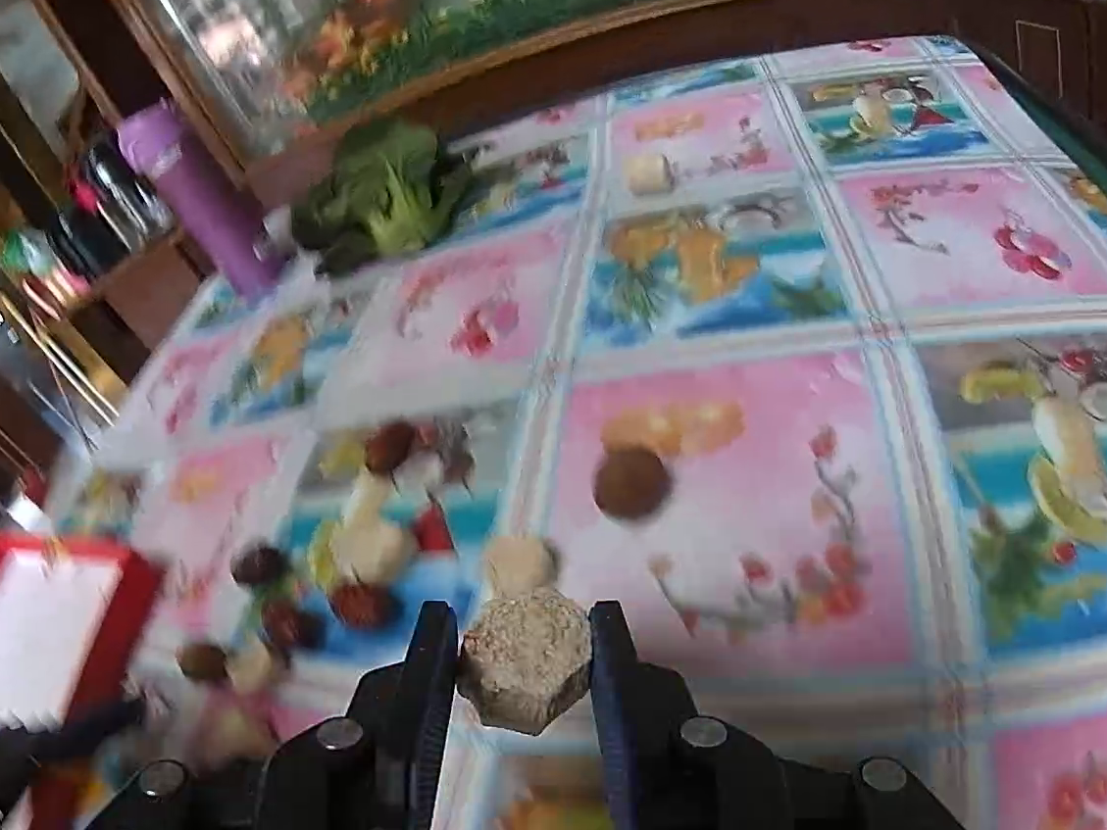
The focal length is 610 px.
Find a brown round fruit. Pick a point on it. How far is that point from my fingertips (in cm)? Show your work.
Where the fingertips would meet: at (525, 628), depth ≈ 12.9 cm
Brown round fruit: at (633, 482), depth ≈ 19.2 cm
Forward = object depth - fingertip depth = 19.2 - 12.9 = 6.3 cm
Right of the fingertips ≈ 3.5 cm
Down from the fingertips ≈ -3.0 cm
Distance = √(forward² + right² + down²) = √(6.3² + 3.5² + (-3.0)²) = 7.8 cm
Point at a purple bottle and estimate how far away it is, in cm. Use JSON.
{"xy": [160, 141], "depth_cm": 41.4}
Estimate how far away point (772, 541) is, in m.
0.177
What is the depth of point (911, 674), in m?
0.132
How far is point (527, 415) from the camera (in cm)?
25.8
